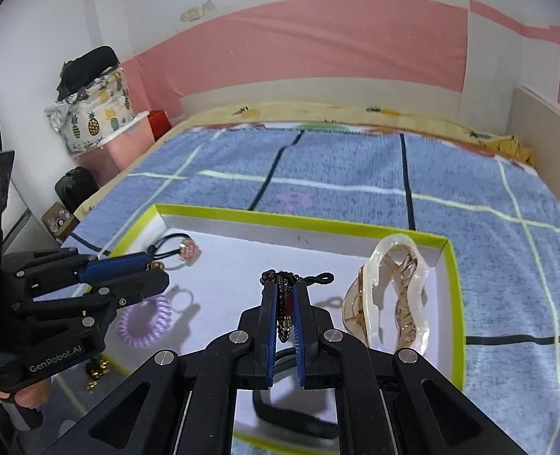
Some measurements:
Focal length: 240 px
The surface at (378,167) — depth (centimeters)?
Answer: 26.5
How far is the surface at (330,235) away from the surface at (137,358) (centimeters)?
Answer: 18.2
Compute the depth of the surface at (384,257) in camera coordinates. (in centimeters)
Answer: 14.9
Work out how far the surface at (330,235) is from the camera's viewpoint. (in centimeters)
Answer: 18.3
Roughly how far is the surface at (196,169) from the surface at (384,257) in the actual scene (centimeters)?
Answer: 28.7
